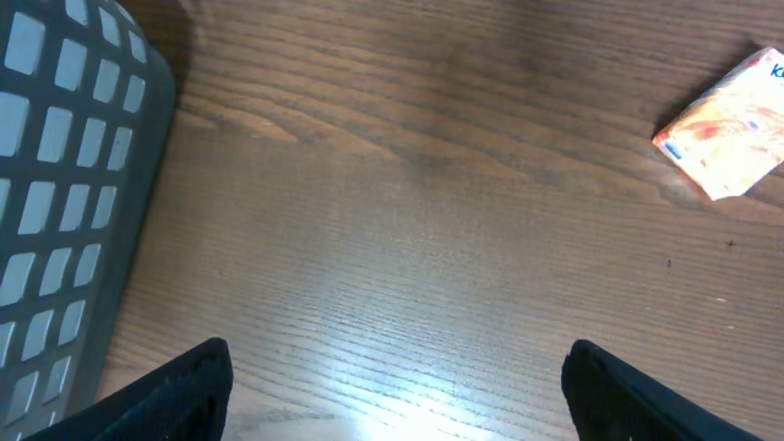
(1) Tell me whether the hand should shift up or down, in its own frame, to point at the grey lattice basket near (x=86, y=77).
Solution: up
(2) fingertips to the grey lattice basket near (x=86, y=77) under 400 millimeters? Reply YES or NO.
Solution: YES
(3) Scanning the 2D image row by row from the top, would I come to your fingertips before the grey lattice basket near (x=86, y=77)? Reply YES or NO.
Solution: NO
